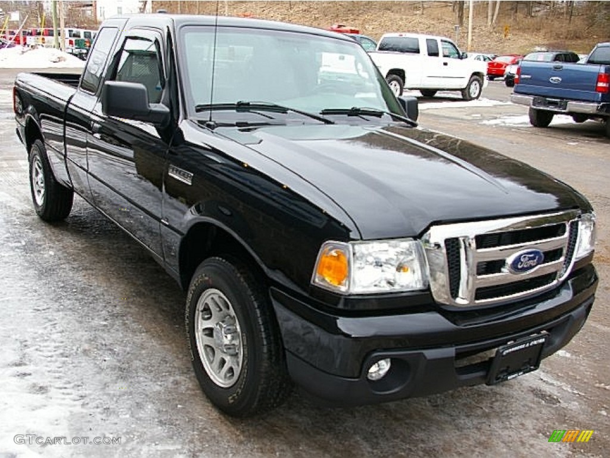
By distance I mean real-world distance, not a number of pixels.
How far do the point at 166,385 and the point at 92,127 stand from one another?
6.54ft

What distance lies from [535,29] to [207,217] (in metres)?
64.1

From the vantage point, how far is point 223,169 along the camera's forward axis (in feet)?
9.34

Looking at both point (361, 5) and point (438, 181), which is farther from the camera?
point (361, 5)

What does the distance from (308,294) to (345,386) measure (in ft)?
1.18

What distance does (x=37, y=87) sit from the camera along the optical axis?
5.59 metres

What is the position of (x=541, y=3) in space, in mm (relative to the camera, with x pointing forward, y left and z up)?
(65000, -24712, 23531)

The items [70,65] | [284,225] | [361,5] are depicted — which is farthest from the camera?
[361,5]

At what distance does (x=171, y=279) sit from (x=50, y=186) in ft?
5.54

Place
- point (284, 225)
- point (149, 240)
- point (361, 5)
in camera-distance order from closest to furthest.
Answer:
point (284, 225)
point (149, 240)
point (361, 5)

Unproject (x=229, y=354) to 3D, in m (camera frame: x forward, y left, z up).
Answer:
(2.86, 0.35, -0.57)

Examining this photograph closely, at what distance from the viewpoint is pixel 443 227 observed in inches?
92.5

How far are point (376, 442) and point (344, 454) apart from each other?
0.18 meters

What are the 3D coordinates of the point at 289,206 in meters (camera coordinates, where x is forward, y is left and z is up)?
(2.46, 0.06, 0.09)

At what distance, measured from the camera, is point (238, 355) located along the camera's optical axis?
2771mm

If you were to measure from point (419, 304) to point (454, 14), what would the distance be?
68237 millimetres

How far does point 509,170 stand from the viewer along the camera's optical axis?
9.89 feet

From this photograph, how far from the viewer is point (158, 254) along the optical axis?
3.54 metres

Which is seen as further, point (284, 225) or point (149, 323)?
point (149, 323)

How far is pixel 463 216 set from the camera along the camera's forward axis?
2398 millimetres

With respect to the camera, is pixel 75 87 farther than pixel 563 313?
Yes

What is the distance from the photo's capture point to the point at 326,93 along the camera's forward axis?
3871 millimetres

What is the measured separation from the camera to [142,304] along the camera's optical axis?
410cm
